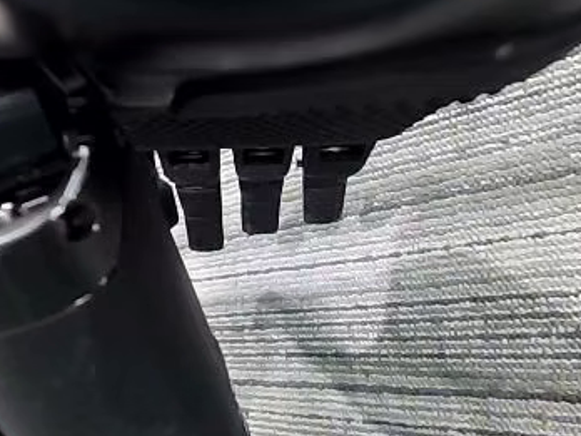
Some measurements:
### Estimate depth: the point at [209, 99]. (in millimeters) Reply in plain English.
Measured from the camera, the point at [209, 99] is 61 millimeters away.

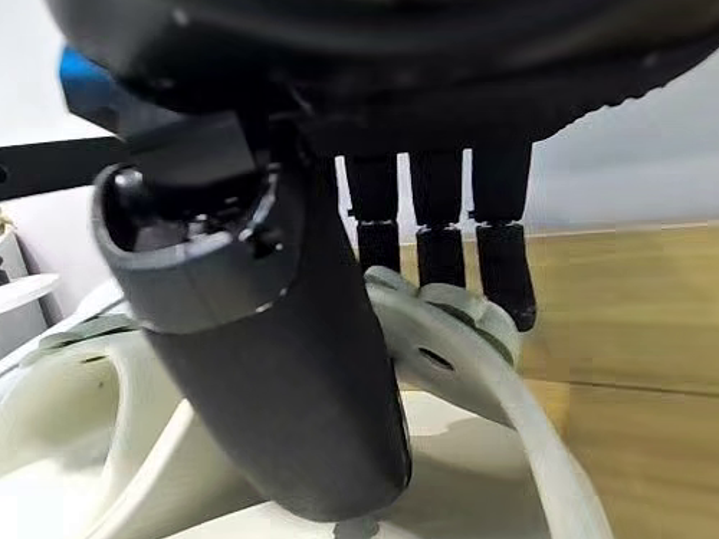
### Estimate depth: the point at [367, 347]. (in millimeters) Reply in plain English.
Measured from the camera, the point at [367, 347] is 78 millimeters away.

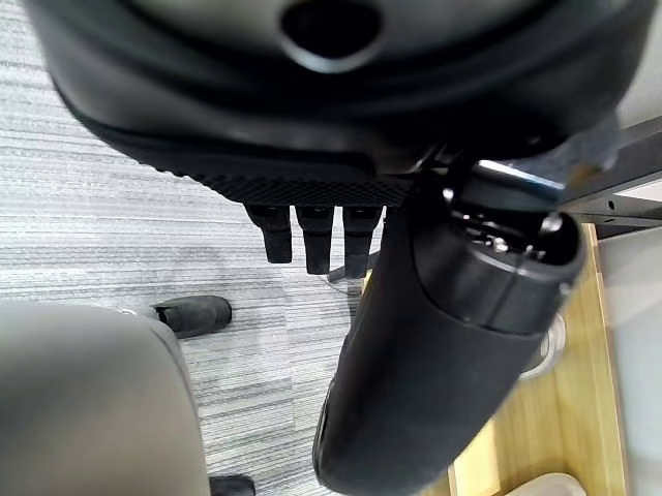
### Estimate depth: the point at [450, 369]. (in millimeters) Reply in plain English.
Measured from the camera, the point at [450, 369] is 60 millimeters away.

